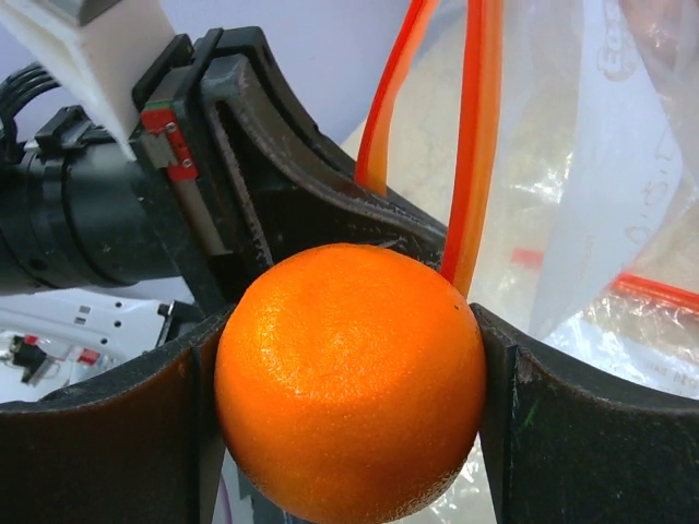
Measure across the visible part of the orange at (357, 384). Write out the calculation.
True size: about 6.7 cm
Edge pixels: (215, 384), (484, 384)
Size in the image = 484 - 215 = 269 px
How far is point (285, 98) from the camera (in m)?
0.149
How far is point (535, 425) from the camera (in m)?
0.087
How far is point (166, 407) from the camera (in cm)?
8.6
